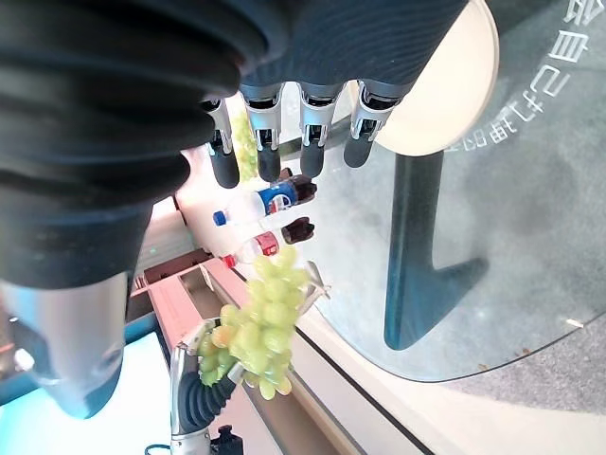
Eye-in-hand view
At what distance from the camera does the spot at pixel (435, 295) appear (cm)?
Roughly 49.1 centimetres from the viewpoint.
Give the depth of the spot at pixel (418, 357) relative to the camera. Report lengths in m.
Around 0.587 metres.
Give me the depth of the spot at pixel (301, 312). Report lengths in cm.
It's 31.4 centimetres away.
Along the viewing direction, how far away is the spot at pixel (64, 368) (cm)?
Approximately 6.3 centimetres.
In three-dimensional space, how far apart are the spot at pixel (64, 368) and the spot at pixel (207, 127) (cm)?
Around 6.0 centimetres, point to point.
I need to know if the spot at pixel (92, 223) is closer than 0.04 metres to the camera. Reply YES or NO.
NO
